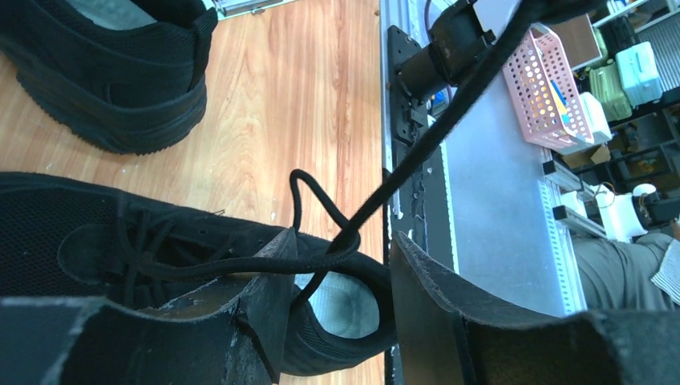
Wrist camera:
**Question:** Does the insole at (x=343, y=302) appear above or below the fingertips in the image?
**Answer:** Below.

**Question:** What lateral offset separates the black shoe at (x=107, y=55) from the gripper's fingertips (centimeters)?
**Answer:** left by 12

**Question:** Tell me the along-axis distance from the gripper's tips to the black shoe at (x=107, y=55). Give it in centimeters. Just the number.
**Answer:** 9

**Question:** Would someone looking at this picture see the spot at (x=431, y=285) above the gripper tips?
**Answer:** No.

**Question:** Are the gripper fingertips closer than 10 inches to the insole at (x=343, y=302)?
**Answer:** Yes.

